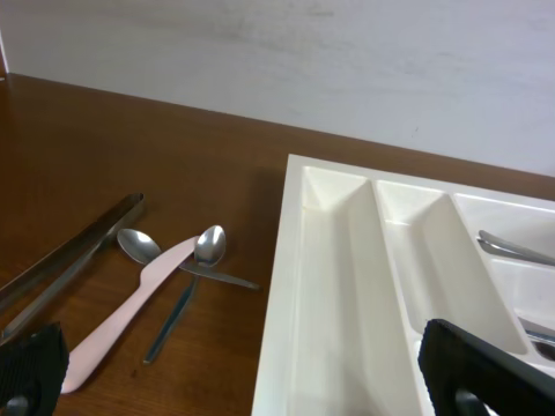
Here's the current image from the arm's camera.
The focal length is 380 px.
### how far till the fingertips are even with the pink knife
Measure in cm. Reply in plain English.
Roughly 11.1 cm.

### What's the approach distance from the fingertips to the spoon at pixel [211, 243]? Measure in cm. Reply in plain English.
About 21.3 cm along the axis.

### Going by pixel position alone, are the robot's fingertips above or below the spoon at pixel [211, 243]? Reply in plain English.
The robot's fingertips appear below the spoon at pixel [211, 243] in the photo.

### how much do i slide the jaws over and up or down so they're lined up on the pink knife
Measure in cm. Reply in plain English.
The move is 10.6 cm to the left and 12.5 cm down.

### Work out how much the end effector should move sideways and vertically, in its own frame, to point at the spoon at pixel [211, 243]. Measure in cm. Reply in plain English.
The sideways and vertical offset from the gripper's axis to the spoon at pixel [211, 243] is 3.1 cm to the left and 10.0 cm down.

